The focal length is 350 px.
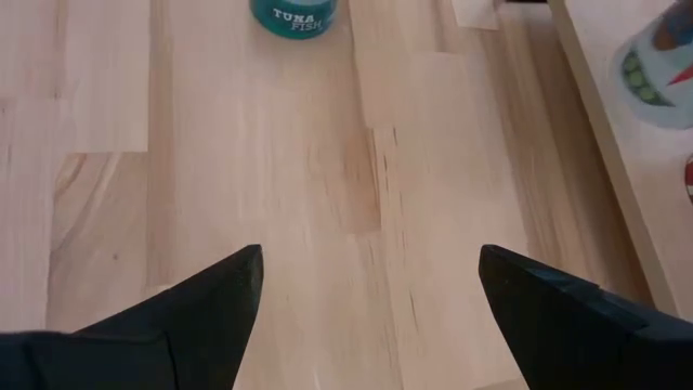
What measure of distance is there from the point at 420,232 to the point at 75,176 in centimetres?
20.9

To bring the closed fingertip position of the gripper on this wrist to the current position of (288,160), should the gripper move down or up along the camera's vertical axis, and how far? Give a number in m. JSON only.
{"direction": "up", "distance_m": 0.042}

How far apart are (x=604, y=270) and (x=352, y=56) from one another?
9.78 inches

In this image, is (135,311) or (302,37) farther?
(302,37)

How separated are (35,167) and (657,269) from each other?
0.378m

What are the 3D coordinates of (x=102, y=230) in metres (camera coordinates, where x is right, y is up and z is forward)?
(-0.133, -0.018, 0.192)

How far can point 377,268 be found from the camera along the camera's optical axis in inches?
8.80

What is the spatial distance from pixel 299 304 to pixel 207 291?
14.1 cm

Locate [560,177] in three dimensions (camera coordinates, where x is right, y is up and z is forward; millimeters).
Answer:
(171, 15, 277)

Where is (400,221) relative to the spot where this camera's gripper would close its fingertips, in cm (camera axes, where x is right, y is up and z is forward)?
(2.7, 0.2, 12.6)

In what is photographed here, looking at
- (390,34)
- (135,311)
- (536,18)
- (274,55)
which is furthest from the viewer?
(536,18)

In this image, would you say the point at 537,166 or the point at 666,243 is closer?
the point at 666,243

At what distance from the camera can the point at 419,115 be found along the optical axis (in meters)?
0.261

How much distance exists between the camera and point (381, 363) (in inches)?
8.23

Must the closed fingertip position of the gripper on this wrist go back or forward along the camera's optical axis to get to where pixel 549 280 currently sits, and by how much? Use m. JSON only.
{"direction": "back", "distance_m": 0.030}

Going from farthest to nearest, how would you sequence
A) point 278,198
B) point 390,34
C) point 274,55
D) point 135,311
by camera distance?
1. point 390,34
2. point 274,55
3. point 278,198
4. point 135,311

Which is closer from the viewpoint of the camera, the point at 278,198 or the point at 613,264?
the point at 278,198

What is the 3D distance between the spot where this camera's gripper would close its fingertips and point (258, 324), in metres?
0.120

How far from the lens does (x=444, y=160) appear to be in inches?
10.07

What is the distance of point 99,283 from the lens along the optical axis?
0.185 metres

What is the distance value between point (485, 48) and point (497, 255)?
253mm

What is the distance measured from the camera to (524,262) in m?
0.091

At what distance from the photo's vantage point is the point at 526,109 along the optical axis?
28.7 cm

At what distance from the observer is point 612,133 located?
0.239 meters

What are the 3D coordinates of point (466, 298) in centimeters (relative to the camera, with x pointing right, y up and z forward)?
(8.1, -6.7, 23.2)

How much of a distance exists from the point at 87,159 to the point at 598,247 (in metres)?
0.354

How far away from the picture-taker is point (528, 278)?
3.28 inches
